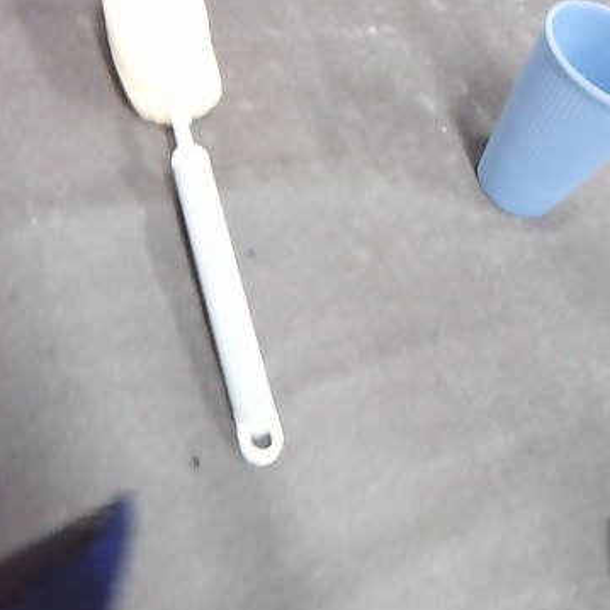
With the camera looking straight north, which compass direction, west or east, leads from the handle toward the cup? East.
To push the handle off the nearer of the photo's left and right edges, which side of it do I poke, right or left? Right.
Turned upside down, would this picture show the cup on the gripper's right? No.
